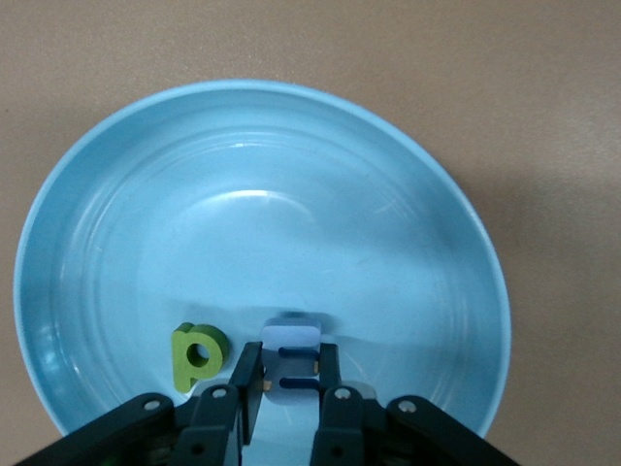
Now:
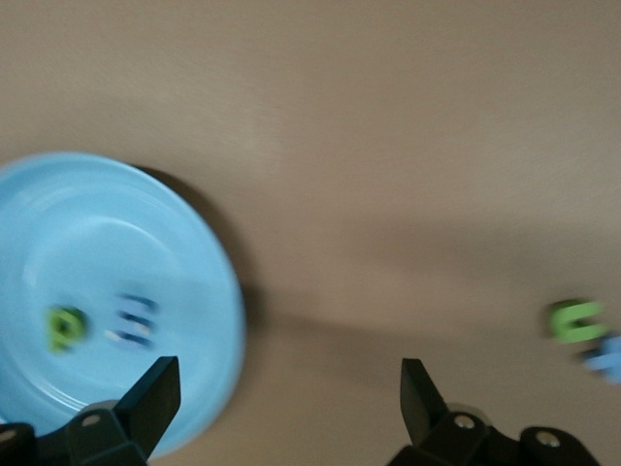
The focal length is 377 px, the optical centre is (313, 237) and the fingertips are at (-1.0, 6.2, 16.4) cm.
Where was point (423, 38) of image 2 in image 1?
out of view
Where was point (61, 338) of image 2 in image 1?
[195, 371]
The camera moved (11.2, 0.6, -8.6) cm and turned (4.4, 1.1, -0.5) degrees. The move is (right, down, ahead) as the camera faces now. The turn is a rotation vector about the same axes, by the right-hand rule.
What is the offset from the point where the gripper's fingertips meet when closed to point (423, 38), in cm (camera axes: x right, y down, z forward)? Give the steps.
Match in image 1: out of view, so can't triangulate
Estimated depth: about 21.6 cm
Right of the camera = (x - centre x) * depth / focal length = (423 - 313) * 21.6 / 377 = 6.3 cm
Down from the camera = (y - centre y) * depth / focal length = (38 - 237) * 21.6 / 377 = -11.4 cm
From the fingertips = (right, down, depth) - fingertips = (6.3, -11.4, 21.6) - (-1.0, 6.2, 16.4) = (7.3, -17.6, 5.2) cm
Is that point where the fingertips would close? no
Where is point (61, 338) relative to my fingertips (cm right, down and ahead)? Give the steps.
Match in image 1: (195, 371)
Lens distortion: small
With the camera's turn undone = (195, 371) rotated by (-4.4, -1.1, 0.5) degrees = (182, 404)
Disparity in x = 182 - 61 = 121 px
Pixels from centre = 182 - 313 = -131 px
Depth = (focal length * move right - pixels from centre * move ahead) / disparity = (377 * 11.2 - (-131) * (-8.6)) / 121 = (4222.4 - 1126.6) / 121 = 3095.8 / 121 = 25.6 cm
Right of the camera: about -17.3 cm
Down from the camera: about 6.9 cm
From the fingertips = (right, down, depth) - fingertips = (-17.3, 6.9, 25.6) - (-1.0, 6.2, 16.4) = (-16.3, 0.7, 9.2) cm
Is that point where the fingertips would close? no
